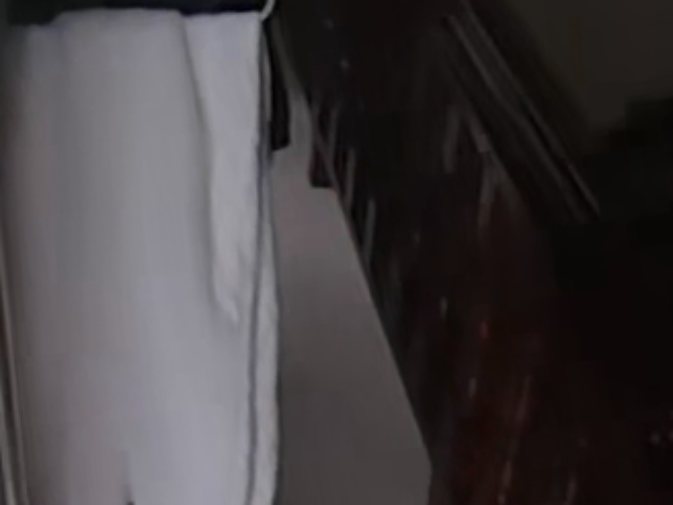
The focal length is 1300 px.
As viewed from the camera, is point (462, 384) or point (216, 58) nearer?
point (216, 58)

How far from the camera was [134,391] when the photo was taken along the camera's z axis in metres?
1.142

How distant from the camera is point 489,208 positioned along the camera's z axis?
5.304 feet

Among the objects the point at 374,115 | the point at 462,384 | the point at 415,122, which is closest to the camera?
the point at 462,384

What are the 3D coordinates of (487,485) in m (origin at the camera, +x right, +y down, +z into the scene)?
(0.199, 0.308, 1.701)

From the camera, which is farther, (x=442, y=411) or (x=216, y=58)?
(x=442, y=411)

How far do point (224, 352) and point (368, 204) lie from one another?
4.036 feet

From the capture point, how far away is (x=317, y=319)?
2.638m

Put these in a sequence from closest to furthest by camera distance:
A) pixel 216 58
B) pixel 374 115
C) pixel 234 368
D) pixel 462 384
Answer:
pixel 216 58
pixel 234 368
pixel 462 384
pixel 374 115

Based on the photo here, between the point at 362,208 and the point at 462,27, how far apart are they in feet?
2.405

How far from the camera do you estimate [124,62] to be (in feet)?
3.204

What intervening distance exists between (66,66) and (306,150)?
1.648 metres

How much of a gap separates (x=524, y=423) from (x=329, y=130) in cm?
111.1

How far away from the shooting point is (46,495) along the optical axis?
1.194 m

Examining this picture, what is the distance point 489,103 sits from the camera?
5.238ft

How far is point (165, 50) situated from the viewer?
0.970 m

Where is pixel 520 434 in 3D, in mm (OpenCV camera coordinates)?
(230, 228, 1615)

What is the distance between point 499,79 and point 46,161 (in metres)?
0.683

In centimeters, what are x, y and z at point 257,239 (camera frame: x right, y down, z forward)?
(-6.5, -1.1, 106.4)

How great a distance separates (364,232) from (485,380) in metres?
0.599

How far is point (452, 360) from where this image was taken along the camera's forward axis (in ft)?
6.098

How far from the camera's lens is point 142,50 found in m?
0.972
